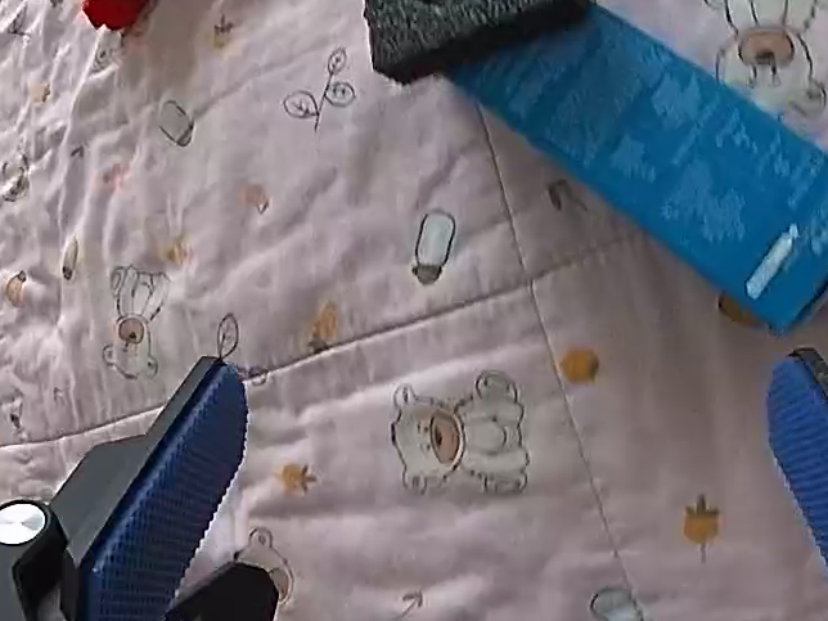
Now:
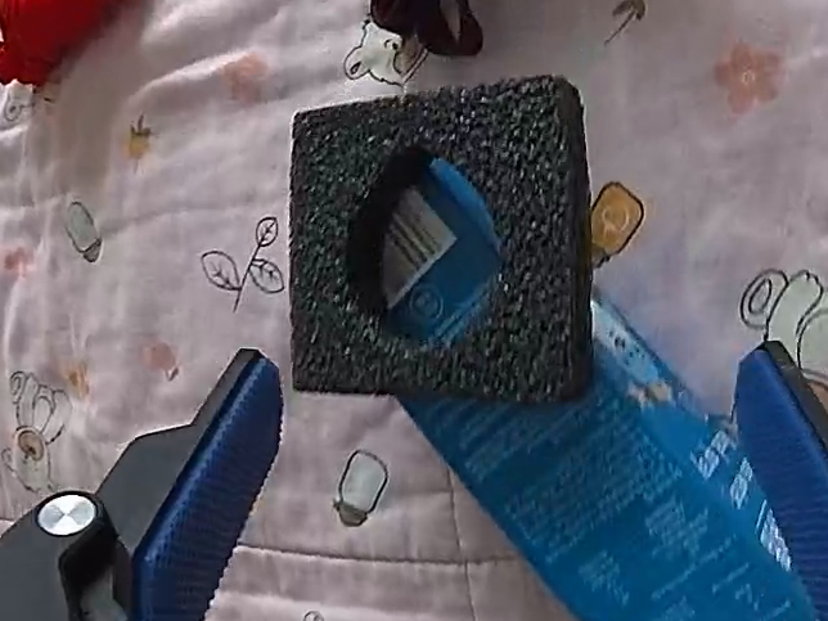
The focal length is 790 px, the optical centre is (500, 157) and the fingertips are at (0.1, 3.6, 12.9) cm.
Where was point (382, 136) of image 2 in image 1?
out of view
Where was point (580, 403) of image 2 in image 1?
[586, 24]
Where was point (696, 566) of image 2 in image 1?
[698, 126]
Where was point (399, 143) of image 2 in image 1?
out of view
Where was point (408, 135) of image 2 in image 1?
out of view
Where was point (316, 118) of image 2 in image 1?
out of view
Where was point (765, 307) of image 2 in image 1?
out of view
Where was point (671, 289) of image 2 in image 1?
out of view
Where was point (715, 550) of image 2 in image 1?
[709, 108]
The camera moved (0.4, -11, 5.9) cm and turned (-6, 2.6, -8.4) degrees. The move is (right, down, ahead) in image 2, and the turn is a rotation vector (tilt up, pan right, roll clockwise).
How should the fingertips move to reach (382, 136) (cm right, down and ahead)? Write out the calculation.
Same point in image 1: out of view, so can't triangulate
Depth by eye ≈ 17.2 cm
Right of the camera = (x − centre x) × depth / focal length = (382 − 500) × 17.2 / 790 = -2.6 cm
Down from the camera = (y − centre y) × depth / focal length = (136 − 157) × 17.2 / 790 = -0.5 cm
Offset = (right, down, depth) − fingertips = (-2.6, -0.5, 17.2) − (0.1, 3.6, 12.9) = (-2.7, -4.1, 4.3) cm
Between the fingers? no
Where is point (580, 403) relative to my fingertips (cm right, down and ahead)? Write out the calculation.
Same point in image 1: (586, 24)
Lens distortion: small
Corrected for the turn = (586, 24) rotated by (6, -2.6, 8.4) degrees = (576, -50)
Disparity in y = -50 − 403 = -453 px
Pixels from centre = -50 − 157 = -207 px
Depth = (focal length × move down − pixels from centre × move ahead) / disparity = (790 × (-11) − (-207) × 5.9) / (-453) = (-8690 − (-1221.3)) / (-453) = -7468.7 / (-453) = 16.5 cm
Right of the camera ≈ 1.7 cm
Down from the camera ≈ 5.3 cm
Offset = (right, down, depth) − fingertips = (1.7, 5.3, 16.5) − (0.1, 3.6, 12.9) = (1.6, 1.7, 3.6) cm
Between the fingers? no
